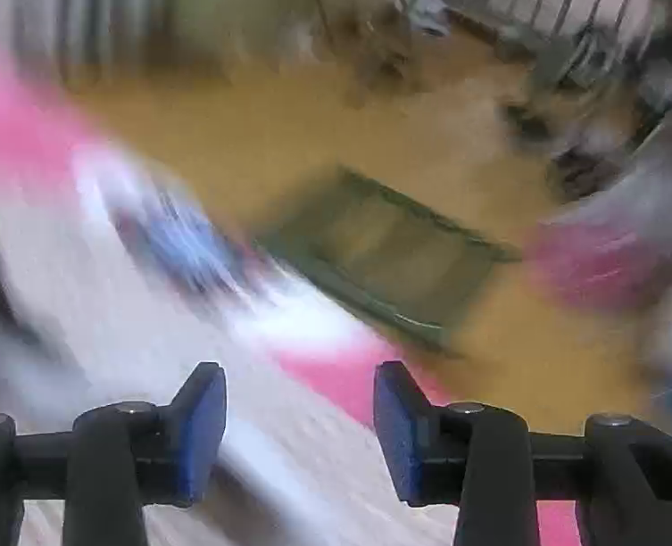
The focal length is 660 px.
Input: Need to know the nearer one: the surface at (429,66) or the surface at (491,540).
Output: the surface at (491,540)
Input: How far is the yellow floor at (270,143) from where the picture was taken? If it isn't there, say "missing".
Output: 1.49 m
